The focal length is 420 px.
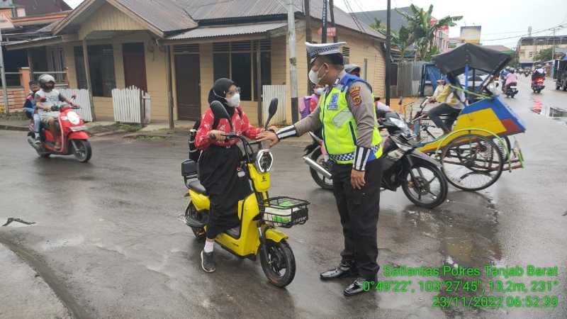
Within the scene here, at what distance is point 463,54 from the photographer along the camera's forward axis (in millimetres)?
6602

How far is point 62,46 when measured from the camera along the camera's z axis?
58.0 ft

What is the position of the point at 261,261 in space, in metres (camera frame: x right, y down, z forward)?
(-0.19, 0.86, 3.55)

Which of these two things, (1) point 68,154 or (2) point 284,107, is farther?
(2) point 284,107

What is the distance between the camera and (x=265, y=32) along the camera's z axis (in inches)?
450

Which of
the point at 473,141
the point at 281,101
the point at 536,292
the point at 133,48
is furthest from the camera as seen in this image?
the point at 133,48

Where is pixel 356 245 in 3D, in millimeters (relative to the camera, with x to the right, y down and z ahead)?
(582, 690, 3383)

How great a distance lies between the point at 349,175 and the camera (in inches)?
129

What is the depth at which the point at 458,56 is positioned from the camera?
261 inches

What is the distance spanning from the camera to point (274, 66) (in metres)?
13.5

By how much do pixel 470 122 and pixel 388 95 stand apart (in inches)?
469

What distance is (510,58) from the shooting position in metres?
6.53

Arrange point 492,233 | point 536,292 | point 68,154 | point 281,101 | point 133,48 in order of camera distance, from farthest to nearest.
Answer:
point 133,48
point 281,101
point 68,154
point 492,233
point 536,292

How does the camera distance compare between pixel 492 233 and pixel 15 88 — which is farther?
pixel 15 88

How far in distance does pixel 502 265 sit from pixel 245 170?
8.14ft

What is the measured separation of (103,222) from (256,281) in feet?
7.82

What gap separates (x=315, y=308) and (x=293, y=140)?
27.6 ft

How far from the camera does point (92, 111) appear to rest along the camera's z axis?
15180mm

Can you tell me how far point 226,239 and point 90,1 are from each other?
1270cm

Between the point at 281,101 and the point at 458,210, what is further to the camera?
the point at 281,101

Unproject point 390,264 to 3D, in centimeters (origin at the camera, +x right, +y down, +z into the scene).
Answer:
(98, 96, 385)

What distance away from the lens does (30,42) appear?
52.1ft

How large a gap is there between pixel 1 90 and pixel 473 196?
64.3 feet
